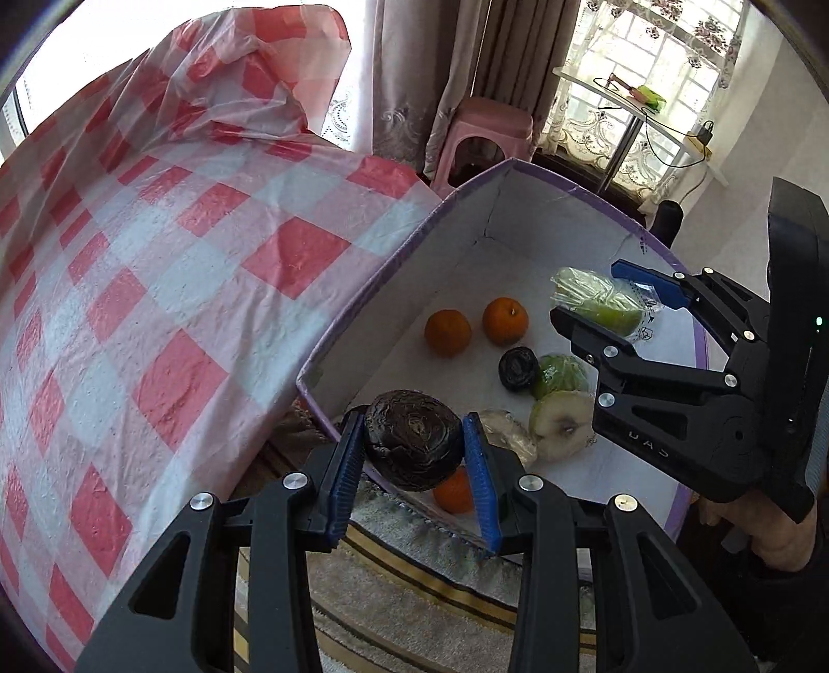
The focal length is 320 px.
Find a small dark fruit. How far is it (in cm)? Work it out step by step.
Position in the image: (519, 367)
Opposite edges: (516, 347), (521, 391)
Size in the image = sqrt((521 - 516)^2 + (391 - 347)^2) = 44 px
True size ≈ 4.0 cm
Distance = focal length * true size / size in the image = 320 * 4.0 / 44 = 29.1 cm
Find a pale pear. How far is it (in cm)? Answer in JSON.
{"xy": [562, 423], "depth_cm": 23.5}
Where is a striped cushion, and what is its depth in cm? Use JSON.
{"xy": [415, 596], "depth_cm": 11.2}
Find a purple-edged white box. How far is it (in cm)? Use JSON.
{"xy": [363, 305], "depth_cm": 18.1}
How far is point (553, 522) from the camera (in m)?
0.06
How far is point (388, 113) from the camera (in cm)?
85.5
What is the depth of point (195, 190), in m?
0.22
